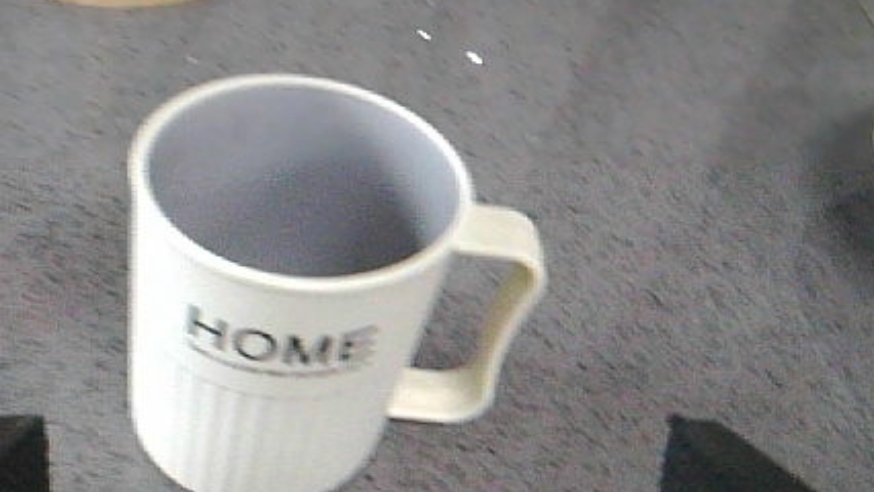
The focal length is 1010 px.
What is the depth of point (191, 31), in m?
0.46
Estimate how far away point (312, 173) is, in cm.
29.2
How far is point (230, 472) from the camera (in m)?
0.27
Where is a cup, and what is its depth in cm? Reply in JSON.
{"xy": [304, 210], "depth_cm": 30.4}
